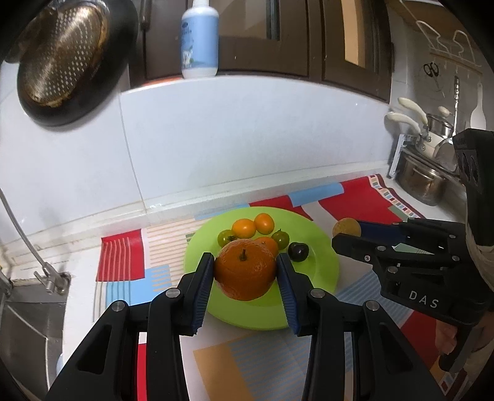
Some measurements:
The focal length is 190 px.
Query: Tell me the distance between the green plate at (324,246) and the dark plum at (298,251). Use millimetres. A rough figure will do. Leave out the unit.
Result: 51
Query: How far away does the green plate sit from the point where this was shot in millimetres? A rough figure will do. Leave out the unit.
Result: 268
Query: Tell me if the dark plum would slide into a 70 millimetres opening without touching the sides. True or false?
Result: true
